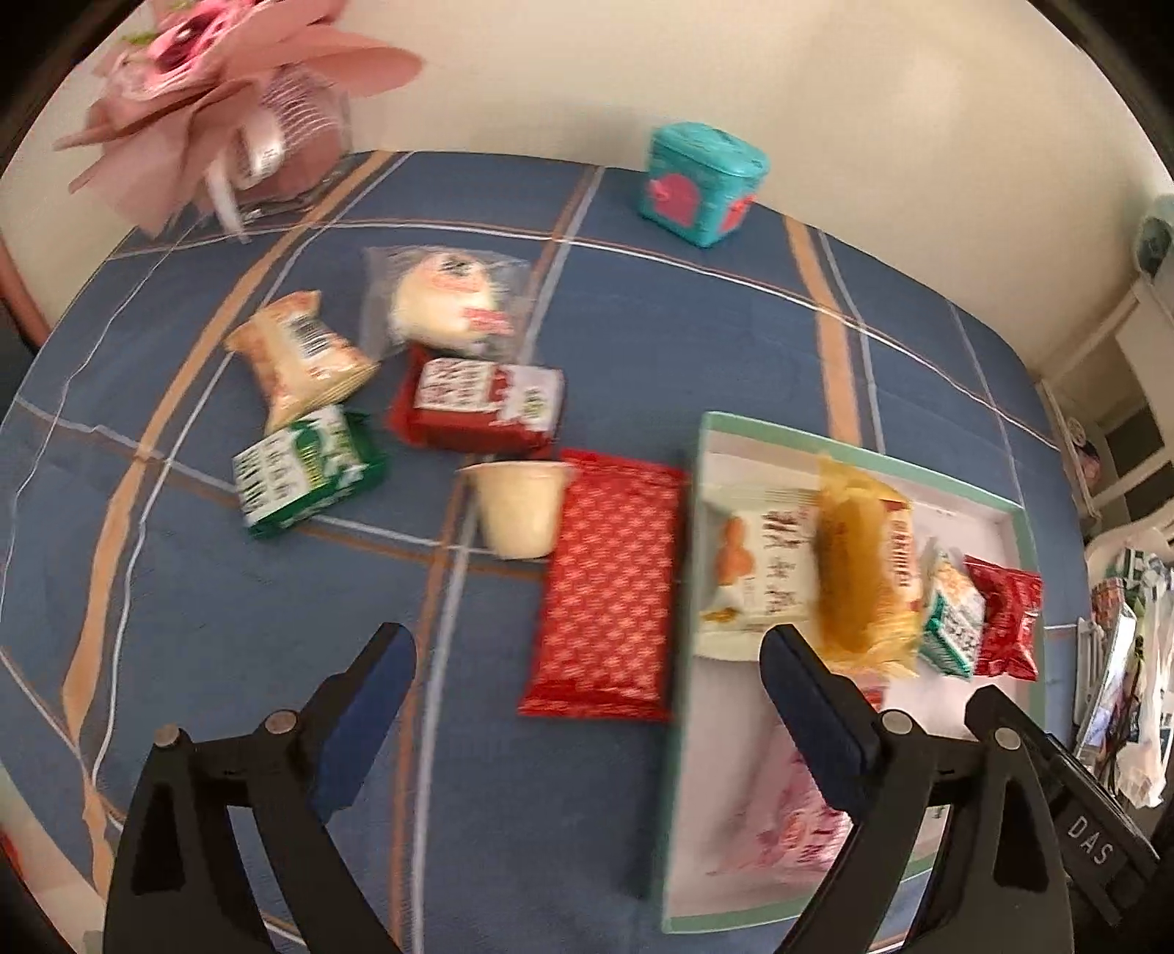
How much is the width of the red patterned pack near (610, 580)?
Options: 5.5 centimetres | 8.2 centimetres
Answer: 5.5 centimetres
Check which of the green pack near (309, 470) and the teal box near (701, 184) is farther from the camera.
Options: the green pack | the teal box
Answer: the teal box
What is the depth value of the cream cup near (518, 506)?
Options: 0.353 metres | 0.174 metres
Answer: 0.174 metres
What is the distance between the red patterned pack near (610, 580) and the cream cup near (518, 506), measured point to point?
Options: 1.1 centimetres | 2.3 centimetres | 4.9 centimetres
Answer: 4.9 centimetres
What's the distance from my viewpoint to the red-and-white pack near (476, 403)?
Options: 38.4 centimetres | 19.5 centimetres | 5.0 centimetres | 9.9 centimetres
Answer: 19.5 centimetres
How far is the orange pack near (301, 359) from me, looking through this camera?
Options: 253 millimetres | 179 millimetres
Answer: 179 millimetres
